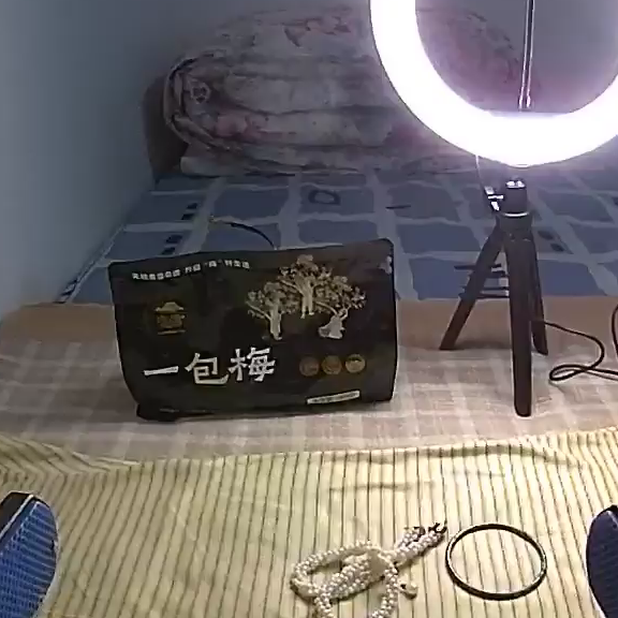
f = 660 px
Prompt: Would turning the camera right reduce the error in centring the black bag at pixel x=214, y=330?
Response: no

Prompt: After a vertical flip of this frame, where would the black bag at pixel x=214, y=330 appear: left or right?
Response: left

